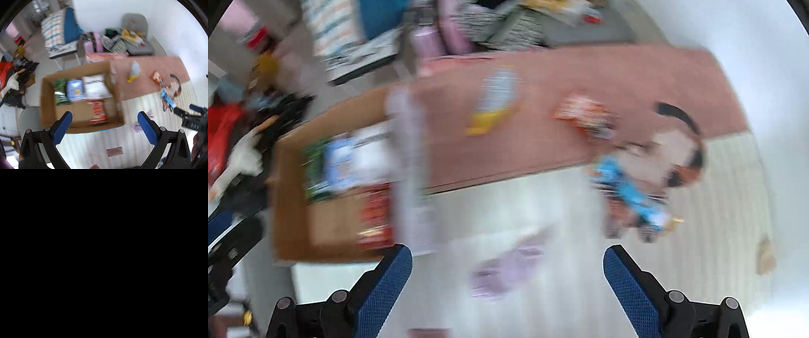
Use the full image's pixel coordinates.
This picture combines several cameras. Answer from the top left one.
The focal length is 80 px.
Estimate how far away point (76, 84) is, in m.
0.353
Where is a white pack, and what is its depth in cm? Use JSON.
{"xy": [95, 86], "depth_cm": 31.8}
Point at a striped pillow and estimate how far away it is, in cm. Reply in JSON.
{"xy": [53, 28], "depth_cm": 59.8}
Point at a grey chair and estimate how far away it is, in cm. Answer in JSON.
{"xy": [142, 50], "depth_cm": 81.3}
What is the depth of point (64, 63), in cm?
124.7
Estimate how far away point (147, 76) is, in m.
0.399
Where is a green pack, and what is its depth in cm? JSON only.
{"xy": [60, 91], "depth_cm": 32.6}
